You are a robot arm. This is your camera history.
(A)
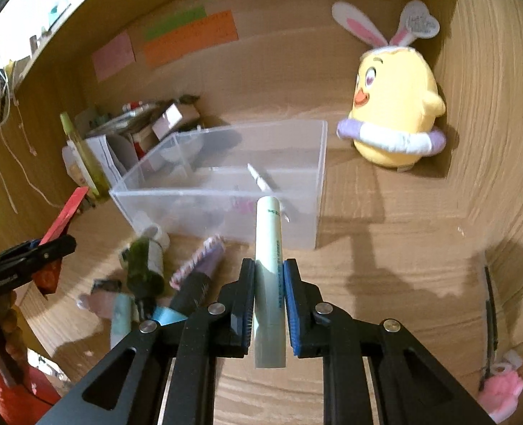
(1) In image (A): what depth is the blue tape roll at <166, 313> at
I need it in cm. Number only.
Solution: 14.9
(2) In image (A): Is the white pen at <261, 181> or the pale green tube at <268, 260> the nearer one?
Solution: pale green tube
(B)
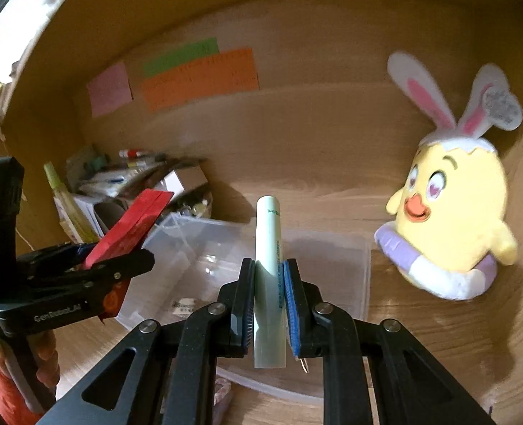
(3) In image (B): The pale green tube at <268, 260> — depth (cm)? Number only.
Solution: 12.0
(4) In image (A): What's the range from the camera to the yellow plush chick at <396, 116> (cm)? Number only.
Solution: 20.8
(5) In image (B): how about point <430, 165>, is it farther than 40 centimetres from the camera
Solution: No.
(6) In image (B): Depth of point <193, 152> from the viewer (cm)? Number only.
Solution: 35.5
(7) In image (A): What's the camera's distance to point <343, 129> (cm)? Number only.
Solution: 26.7
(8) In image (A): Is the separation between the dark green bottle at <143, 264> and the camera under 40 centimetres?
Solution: Yes.
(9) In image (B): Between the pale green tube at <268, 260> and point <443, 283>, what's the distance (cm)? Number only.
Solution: 16.1
